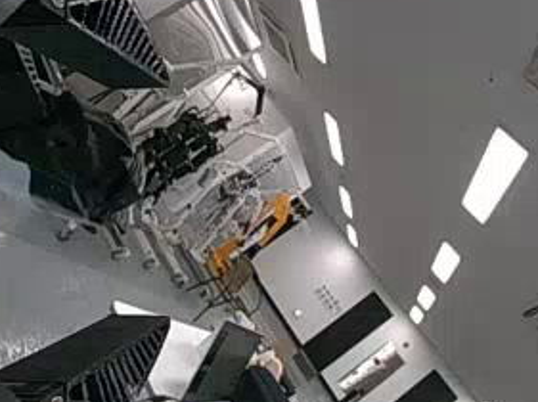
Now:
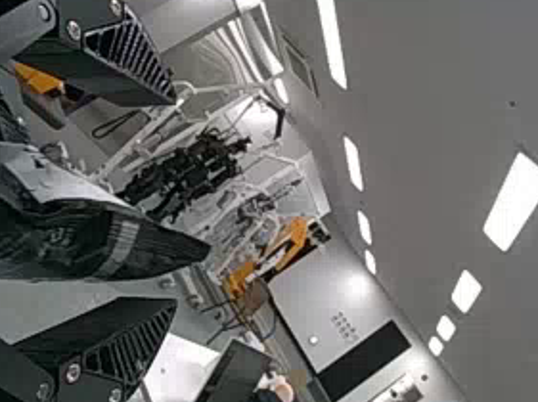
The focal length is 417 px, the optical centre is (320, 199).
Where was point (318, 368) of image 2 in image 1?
[303, 340]
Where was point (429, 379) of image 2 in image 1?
[411, 347]
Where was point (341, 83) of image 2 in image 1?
[321, 58]
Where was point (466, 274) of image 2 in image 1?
[445, 246]
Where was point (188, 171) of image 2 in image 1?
[168, 151]
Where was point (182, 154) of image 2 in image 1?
[162, 134]
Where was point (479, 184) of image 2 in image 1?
[458, 159]
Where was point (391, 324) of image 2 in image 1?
[373, 295]
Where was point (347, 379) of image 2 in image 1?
[332, 350]
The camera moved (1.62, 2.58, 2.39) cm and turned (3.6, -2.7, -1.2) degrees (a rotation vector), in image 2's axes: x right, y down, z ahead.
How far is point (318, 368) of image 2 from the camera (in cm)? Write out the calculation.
Same point in image 1: (303, 340)
Lens distortion: small
Without the rotation = (303, 340) rotated by (-3.6, 2.7, 1.2) degrees = (319, 370)
Shift in y = 370 - 368 = 2 px, too small to triangulate
Estimated depth ≈ 770.2 cm
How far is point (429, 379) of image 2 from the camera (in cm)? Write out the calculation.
Same point in image 1: (411, 347)
Lens distortion: small
Without the rotation = (411, 347) rotated by (-3.6, 2.7, 1.2) degrees = (431, 381)
Shift in x = 431 - 429 = 2 px, too small to triangulate
Estimated depth ≈ 777.1 cm
